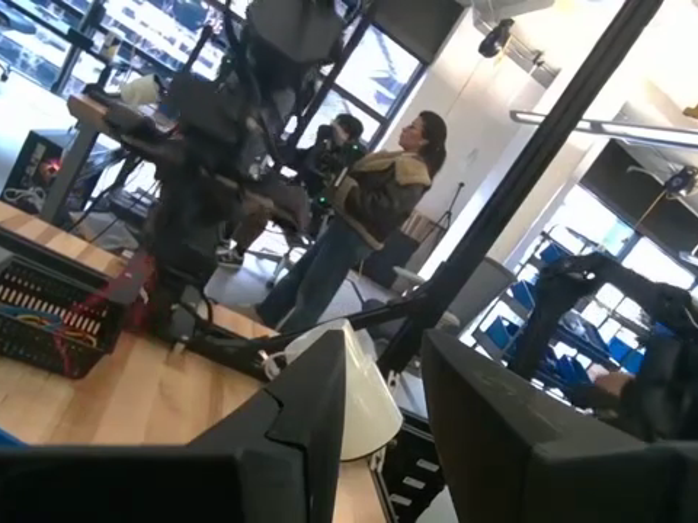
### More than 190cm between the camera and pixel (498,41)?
yes

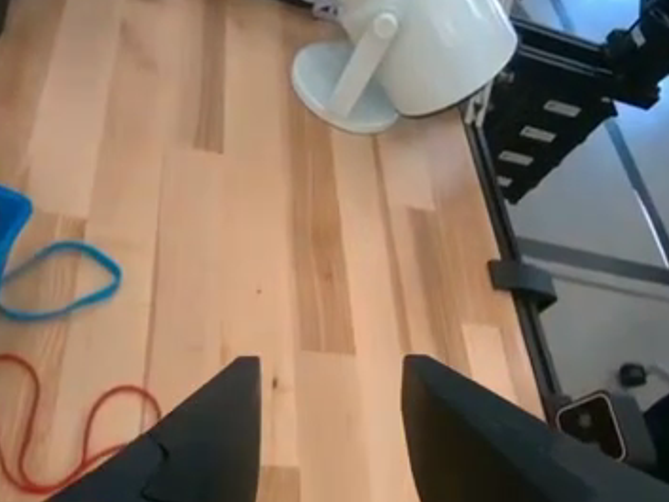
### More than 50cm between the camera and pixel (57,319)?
no

